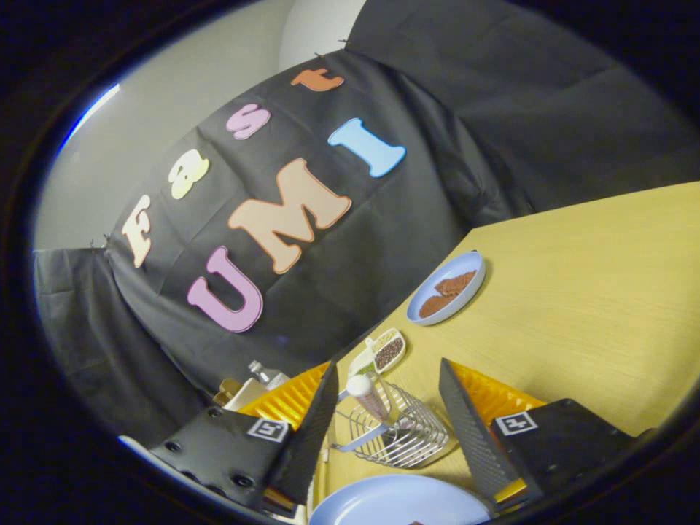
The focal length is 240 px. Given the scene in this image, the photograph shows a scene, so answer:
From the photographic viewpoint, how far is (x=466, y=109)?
0.628 metres

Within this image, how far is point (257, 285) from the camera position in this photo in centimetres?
83.0

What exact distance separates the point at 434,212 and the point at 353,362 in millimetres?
570

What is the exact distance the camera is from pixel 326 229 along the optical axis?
81.7 cm

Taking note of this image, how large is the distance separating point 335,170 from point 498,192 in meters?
0.576

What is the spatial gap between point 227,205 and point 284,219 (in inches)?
10.15

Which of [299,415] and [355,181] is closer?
[299,415]

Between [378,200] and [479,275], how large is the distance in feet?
1.697

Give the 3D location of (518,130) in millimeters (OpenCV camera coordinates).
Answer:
(530, -528, 527)

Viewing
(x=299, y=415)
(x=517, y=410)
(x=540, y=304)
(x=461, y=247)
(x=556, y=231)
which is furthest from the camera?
(x=461, y=247)

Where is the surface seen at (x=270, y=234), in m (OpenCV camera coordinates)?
(-0.285, -0.115, 0.819)

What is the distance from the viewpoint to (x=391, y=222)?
2.538ft

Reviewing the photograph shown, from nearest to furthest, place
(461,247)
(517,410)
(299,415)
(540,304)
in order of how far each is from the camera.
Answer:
(517,410) < (299,415) < (540,304) < (461,247)

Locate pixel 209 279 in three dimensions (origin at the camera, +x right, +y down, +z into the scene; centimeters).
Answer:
(-56.3, 6.9, 83.0)

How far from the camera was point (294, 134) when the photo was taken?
2.639 ft

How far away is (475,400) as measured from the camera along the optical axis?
0.081m

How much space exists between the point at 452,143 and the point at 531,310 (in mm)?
750

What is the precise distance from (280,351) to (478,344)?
0.776m

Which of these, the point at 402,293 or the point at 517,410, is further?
the point at 402,293

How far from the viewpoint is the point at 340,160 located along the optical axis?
79.5 cm

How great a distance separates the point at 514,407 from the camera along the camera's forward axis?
6.7 cm

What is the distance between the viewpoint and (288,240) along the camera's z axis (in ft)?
2.693
